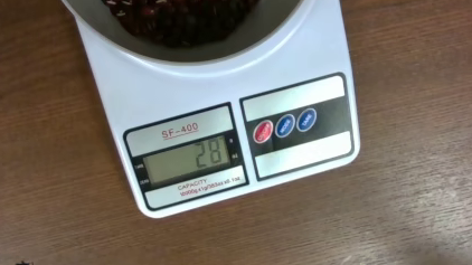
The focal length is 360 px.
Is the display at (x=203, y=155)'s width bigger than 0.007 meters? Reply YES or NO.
YES
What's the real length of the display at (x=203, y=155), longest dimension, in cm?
5.2 centimeters
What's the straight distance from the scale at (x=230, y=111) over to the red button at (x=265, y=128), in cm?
2.5 centimeters
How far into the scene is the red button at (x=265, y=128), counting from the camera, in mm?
229 millimeters
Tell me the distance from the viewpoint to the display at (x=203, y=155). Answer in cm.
22.9 centimeters
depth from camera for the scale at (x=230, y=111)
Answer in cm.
22.3 centimeters
